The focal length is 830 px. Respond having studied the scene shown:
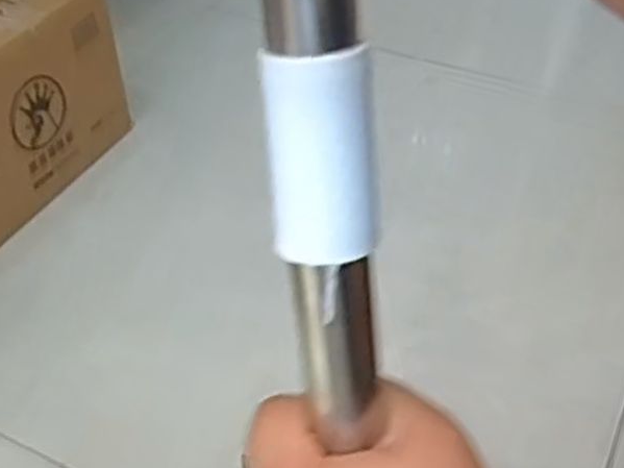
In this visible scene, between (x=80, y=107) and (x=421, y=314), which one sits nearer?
(x=421, y=314)

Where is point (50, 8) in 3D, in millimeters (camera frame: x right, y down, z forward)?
(-301, -258, 951)

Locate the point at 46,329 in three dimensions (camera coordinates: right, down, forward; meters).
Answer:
(-0.280, 0.101, 0.859)

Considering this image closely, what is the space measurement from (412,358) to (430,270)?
0.386 feet

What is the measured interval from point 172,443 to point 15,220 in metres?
0.37

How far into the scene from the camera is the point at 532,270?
0.94 metres

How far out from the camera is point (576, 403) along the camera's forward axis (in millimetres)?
833

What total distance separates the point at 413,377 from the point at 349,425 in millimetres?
589

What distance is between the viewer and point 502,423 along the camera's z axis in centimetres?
80.2

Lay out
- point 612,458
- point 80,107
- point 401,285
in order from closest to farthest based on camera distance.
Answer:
point 612,458, point 401,285, point 80,107

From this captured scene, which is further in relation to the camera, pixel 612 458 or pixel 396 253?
pixel 396 253

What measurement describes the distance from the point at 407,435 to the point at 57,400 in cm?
65.5

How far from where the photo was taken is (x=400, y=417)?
0.24m

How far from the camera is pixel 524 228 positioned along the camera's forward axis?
96.7 cm

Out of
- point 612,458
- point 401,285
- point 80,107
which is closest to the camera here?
point 612,458

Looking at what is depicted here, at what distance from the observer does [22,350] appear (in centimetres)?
84.7

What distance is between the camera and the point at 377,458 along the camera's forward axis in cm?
22.6

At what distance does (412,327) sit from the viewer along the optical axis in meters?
0.85

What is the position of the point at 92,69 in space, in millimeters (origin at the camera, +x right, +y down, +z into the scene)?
(-274, -204, 1029)

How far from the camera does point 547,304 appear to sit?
35.91 inches

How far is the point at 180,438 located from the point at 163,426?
2.3 cm

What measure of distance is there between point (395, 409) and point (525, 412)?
2.024ft
